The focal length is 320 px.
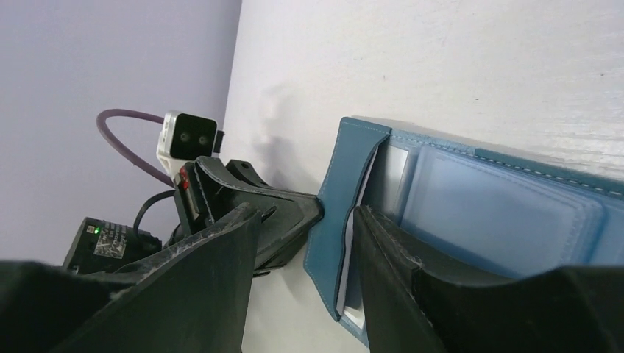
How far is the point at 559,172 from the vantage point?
0.300ft

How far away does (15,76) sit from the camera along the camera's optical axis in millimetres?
522

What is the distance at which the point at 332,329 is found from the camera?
0.634 feet

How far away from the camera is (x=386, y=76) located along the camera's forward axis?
173 millimetres

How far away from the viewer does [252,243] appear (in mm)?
139

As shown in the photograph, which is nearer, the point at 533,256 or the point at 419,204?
the point at 533,256

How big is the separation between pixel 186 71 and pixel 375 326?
0.638 meters

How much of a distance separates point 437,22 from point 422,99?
0.115 ft

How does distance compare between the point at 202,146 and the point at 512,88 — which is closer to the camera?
the point at 512,88

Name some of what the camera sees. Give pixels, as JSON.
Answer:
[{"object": "pale credit card", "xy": [348, 252]}]

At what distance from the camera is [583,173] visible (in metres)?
0.086

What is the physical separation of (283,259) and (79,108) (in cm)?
53.9

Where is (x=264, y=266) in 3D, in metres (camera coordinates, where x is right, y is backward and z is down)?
(-0.034, -0.238, 0.069)

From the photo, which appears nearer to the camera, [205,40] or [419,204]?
[419,204]

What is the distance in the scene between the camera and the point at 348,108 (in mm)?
205

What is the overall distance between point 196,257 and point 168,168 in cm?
21.4

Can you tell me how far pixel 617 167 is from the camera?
81 millimetres

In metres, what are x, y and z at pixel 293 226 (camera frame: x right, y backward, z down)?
(-0.010, -0.207, 0.034)
